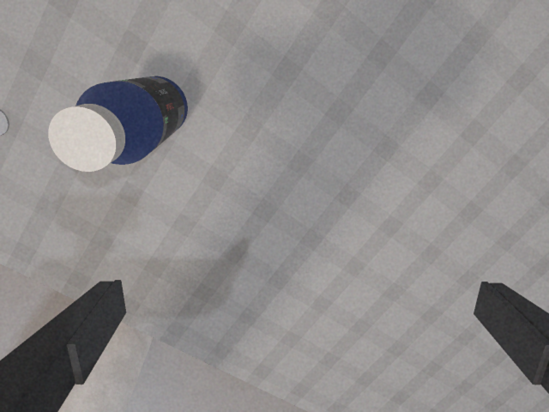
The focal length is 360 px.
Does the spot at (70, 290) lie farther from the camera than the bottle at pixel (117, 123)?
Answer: Yep
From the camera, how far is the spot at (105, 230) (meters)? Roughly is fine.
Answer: Estimated at 0.34 m.
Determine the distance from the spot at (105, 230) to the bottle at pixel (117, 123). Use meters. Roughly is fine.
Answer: Just about 0.19 m.
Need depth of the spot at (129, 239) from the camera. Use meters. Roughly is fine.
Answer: Around 0.34 m.
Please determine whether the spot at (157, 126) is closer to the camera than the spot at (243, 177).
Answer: Yep
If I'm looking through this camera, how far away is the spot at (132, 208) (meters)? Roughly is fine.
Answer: The camera is 0.33 m from the spot at (132, 208).
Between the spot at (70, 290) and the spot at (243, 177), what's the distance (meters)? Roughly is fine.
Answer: About 0.21 m, straight-line.
